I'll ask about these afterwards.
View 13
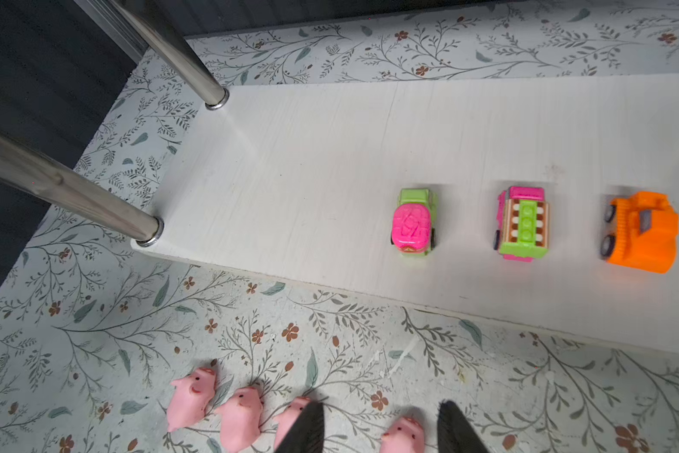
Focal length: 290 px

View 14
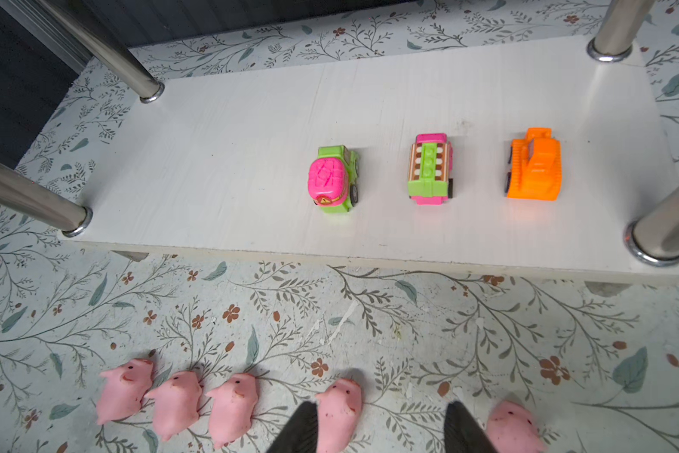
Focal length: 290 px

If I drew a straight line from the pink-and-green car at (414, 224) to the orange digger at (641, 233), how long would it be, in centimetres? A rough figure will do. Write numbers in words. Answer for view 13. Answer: Thirteen centimetres.
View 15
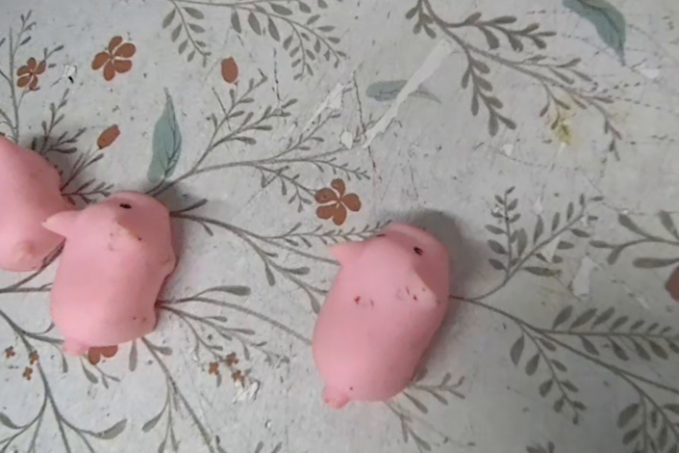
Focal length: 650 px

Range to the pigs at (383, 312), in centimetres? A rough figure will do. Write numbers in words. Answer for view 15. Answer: Sixteen centimetres.
